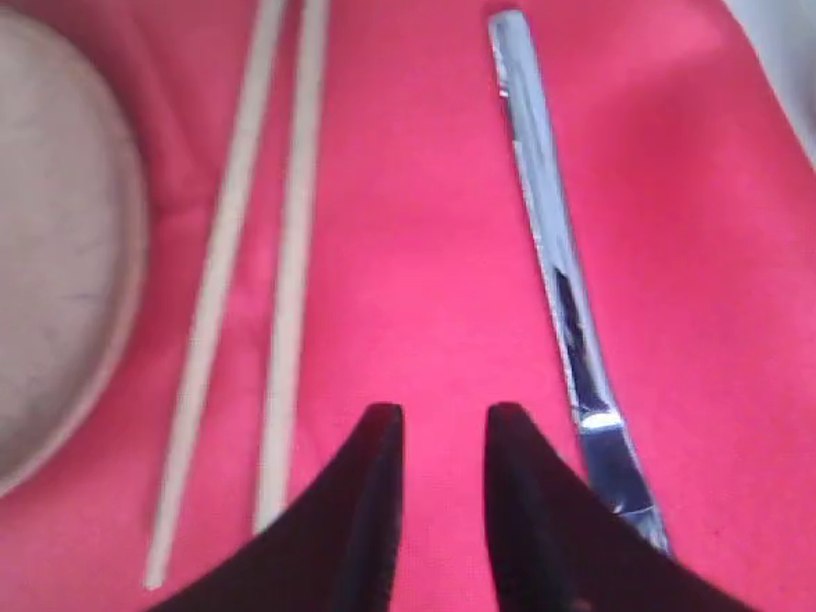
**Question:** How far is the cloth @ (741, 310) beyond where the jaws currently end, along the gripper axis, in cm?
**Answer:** 5.1 cm

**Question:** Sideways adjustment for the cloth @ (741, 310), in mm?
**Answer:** 72 mm to the right

